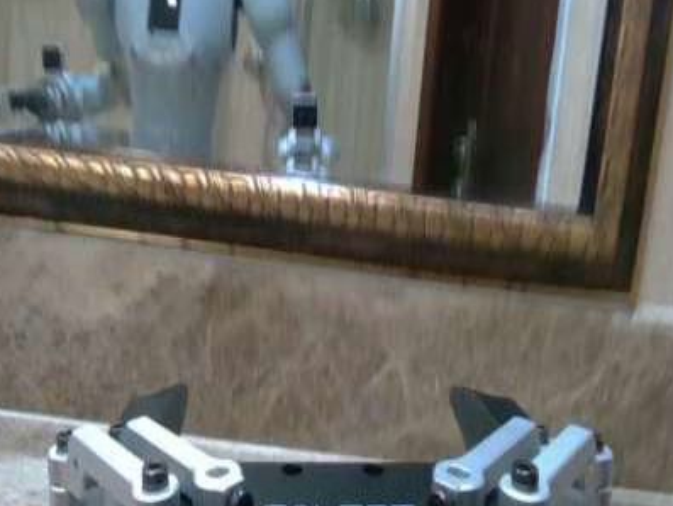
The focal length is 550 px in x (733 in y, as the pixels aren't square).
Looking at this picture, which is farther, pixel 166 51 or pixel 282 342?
pixel 166 51

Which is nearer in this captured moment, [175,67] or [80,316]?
[80,316]

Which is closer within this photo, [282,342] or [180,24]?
[282,342]

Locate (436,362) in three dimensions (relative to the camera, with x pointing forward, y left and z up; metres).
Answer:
(0.484, -0.084, -0.070)

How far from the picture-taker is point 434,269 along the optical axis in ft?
1.553

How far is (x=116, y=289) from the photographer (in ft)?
1.496

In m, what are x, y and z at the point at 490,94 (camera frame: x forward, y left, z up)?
(1.463, -0.398, 0.310)

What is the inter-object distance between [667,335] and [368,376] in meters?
0.256

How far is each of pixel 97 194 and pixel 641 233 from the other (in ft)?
1.490

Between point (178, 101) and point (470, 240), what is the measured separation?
97.9cm

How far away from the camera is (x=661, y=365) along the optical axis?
50.0 cm

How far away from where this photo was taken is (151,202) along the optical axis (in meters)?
0.441

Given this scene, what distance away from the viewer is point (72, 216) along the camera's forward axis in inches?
17.52

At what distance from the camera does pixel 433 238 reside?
46.2 cm

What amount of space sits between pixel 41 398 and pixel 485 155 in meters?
1.248

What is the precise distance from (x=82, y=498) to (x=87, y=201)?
1.084 feet

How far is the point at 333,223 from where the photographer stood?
17.76 inches

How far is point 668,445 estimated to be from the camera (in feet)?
1.676

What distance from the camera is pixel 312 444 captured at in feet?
1.598

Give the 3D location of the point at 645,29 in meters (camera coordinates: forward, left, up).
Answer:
(0.450, -0.242, 0.132)

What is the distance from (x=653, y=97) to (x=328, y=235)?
27.7cm
